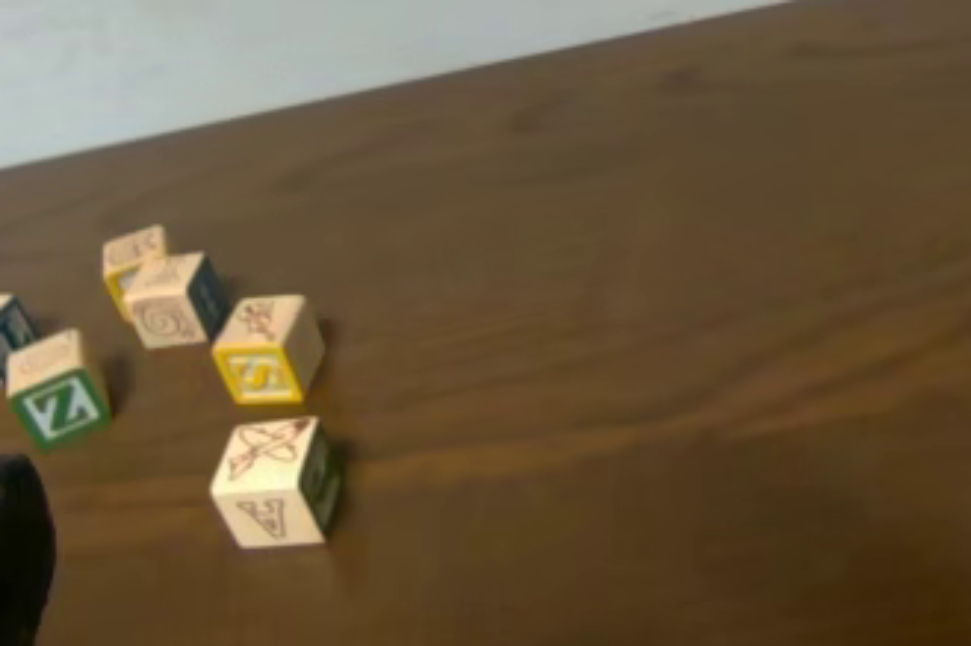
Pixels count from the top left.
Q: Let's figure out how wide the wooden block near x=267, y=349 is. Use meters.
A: My estimate is 0.042m.
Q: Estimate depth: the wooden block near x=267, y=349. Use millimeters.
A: Roughly 367mm.
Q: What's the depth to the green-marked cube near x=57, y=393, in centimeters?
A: Maybe 36.9cm.
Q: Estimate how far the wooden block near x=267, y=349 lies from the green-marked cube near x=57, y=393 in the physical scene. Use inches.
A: Around 3.3in.
